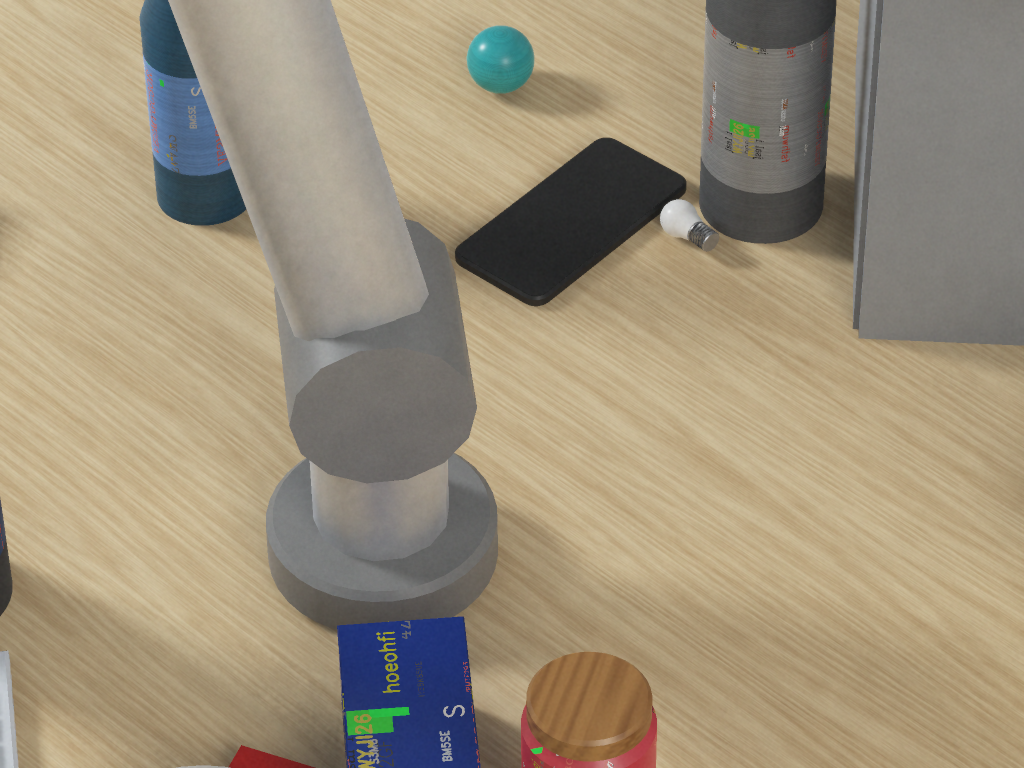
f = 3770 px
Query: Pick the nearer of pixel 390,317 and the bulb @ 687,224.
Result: Pretty sure it's pixel 390,317.
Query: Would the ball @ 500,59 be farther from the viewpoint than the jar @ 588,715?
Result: yep
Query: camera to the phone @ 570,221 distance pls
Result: Maybe 2.28 meters.
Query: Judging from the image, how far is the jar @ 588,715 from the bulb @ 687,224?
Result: My estimate is 0.52 meters.
